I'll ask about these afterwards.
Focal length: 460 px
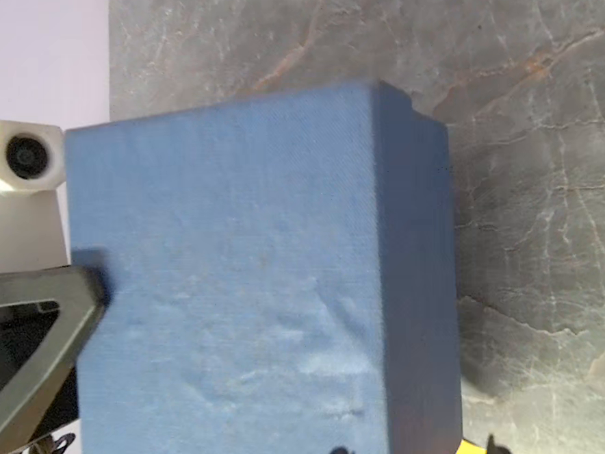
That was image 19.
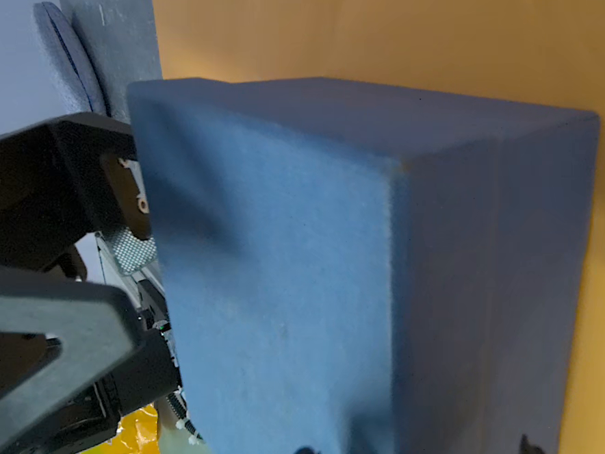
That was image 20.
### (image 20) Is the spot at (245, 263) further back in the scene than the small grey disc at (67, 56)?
Nope.

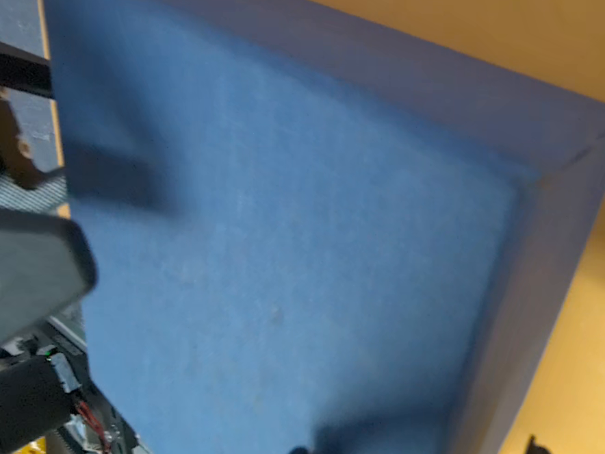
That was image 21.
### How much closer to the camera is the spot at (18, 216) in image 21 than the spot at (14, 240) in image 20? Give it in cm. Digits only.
9.8

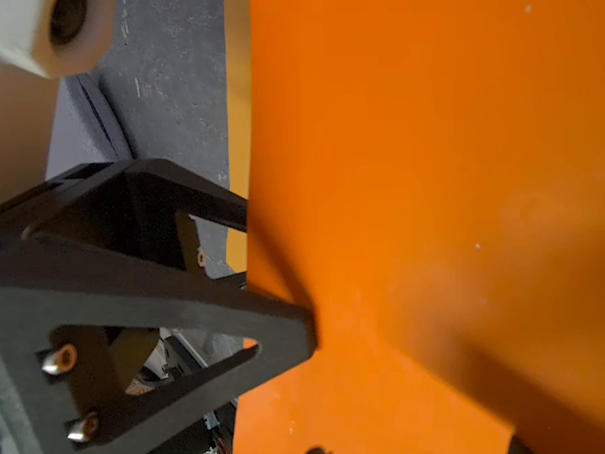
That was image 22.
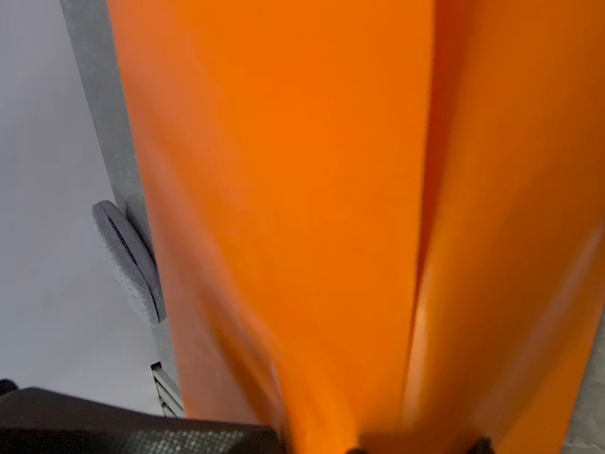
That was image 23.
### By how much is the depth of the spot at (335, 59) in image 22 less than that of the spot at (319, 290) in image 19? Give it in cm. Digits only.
4.1

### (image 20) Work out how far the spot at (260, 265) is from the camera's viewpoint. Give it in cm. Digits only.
11.4

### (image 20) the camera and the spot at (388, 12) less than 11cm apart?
Nope.

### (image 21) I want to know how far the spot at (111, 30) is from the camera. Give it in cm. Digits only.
11.2

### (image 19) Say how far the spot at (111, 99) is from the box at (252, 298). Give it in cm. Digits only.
60.7

